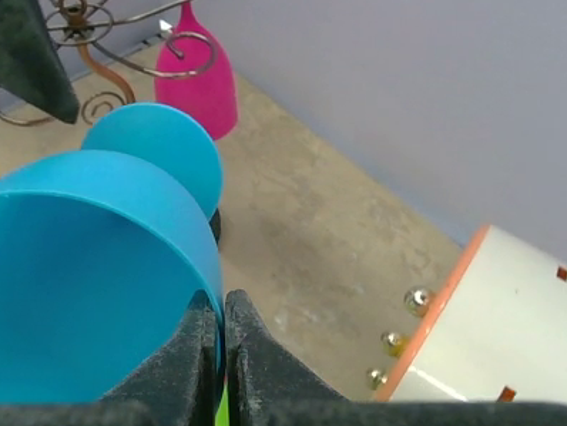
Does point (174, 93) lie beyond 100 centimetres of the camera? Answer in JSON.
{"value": false}

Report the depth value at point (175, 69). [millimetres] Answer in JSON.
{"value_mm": 511}

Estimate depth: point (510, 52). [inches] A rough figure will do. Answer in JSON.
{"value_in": 22}

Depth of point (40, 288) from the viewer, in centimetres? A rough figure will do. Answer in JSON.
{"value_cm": 18}

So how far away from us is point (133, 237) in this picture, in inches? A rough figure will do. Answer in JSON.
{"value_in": 8}

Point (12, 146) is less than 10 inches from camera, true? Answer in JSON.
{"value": false}

